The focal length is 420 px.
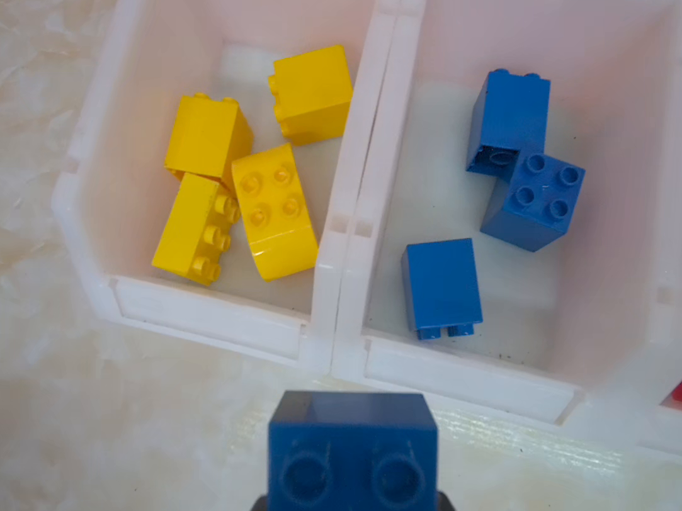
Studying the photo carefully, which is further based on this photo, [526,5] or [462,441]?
[462,441]

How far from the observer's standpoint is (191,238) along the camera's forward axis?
0.214 meters

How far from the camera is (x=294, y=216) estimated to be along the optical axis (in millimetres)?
202

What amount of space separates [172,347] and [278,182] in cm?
10.9

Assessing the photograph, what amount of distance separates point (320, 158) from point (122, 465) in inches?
7.64

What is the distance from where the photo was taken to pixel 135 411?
23.1 centimetres

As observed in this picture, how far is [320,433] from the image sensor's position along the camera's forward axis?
7.5 cm

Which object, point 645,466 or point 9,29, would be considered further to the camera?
point 9,29

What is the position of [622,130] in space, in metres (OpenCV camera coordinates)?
(0.131, -0.054, 0.197)

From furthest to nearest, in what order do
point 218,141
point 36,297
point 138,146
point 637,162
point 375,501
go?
point 36,297 > point 218,141 > point 138,146 > point 637,162 > point 375,501

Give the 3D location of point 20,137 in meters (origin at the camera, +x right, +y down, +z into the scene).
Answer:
(-0.200, -0.068, 0.271)

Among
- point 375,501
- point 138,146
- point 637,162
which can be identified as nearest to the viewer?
point 375,501

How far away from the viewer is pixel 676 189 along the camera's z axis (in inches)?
6.21

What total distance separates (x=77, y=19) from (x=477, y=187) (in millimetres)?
276

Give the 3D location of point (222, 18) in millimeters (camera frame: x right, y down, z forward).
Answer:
(-68, -127, 252)

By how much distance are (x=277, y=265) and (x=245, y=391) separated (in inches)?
2.82

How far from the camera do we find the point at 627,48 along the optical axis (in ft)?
0.653

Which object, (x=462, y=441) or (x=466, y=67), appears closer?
(x=462, y=441)

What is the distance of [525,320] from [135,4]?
0.769ft

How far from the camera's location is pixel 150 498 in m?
0.221

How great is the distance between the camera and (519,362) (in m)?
0.220

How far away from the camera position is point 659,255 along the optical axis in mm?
154

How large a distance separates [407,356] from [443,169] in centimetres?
11.2
